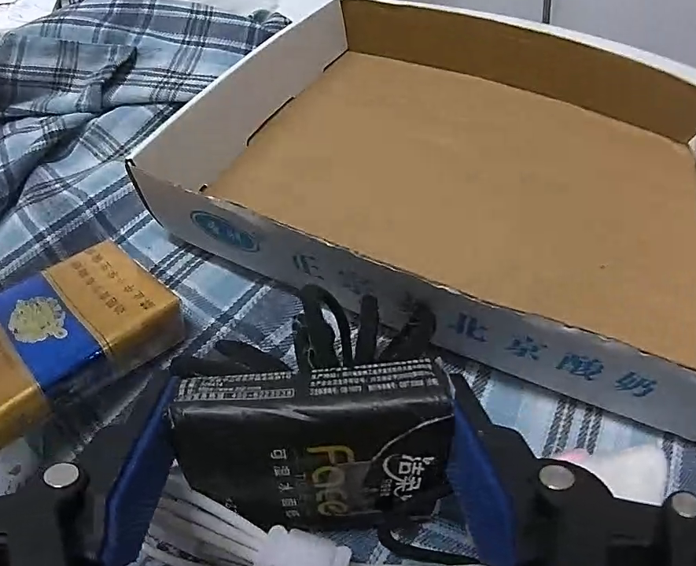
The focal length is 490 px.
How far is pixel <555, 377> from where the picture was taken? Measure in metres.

I'd say 0.140 m.

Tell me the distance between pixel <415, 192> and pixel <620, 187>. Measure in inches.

It's about 4.1 in.

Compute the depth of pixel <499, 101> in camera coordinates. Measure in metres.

I'd say 0.249 m.

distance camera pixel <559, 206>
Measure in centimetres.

20.0 cm.

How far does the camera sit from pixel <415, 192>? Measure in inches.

Around 8.2 in.

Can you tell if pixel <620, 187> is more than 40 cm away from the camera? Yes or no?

No.

